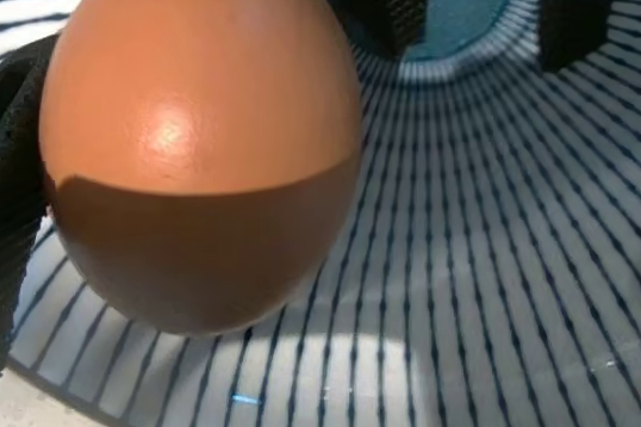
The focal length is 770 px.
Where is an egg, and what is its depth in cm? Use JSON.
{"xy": [198, 127], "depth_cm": 8.6}
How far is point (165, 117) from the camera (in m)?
0.09
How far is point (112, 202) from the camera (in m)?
0.09
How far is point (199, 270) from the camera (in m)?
0.09
